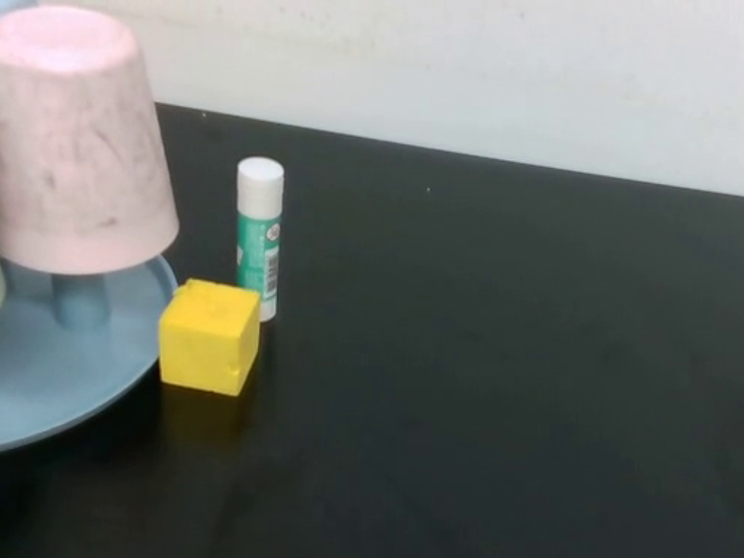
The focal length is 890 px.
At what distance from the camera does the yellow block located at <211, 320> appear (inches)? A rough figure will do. About 14 in.
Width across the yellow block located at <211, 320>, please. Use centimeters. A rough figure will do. About 4 cm.
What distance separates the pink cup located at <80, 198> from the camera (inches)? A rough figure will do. About 12 in.
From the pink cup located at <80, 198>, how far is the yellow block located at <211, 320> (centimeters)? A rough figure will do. About 7 cm.
